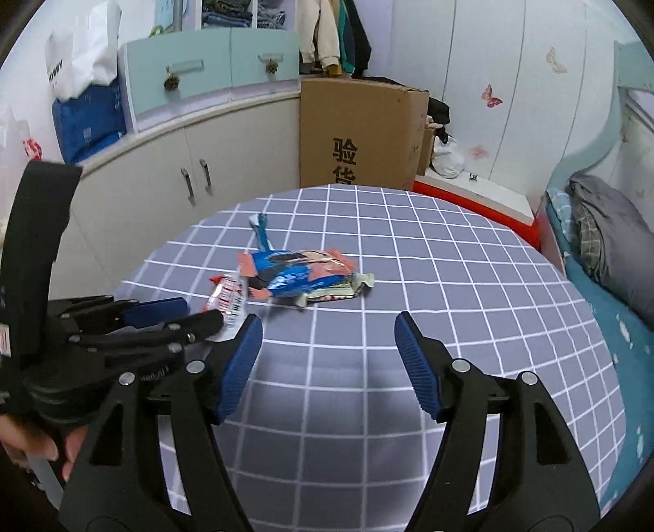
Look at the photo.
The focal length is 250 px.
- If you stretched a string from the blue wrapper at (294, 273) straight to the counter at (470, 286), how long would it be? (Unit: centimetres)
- 17.0 cm.
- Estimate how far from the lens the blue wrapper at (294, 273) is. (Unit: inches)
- 7.0 in.
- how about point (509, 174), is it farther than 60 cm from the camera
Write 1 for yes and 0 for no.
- 1
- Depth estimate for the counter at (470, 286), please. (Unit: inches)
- 8.6 in.
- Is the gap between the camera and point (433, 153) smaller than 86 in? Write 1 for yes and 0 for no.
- 1
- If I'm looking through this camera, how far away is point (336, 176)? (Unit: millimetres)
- 994 mm.
